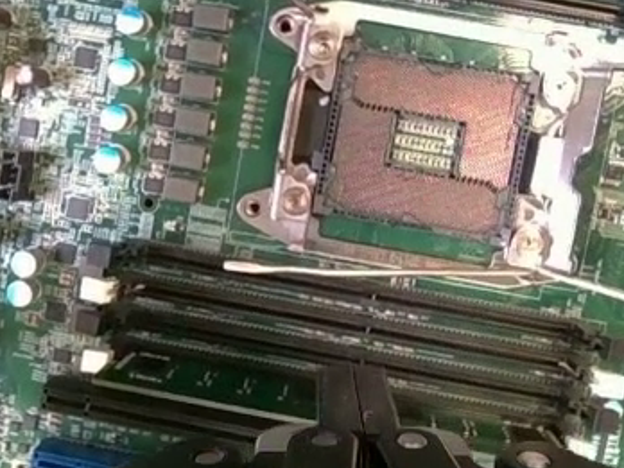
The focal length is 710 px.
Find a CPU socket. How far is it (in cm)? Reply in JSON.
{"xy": [418, 146], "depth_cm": 21.1}
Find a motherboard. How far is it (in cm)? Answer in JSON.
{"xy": [178, 104], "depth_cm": 21.5}
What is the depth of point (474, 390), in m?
0.213
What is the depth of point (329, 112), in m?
0.211
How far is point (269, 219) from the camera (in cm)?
21.4
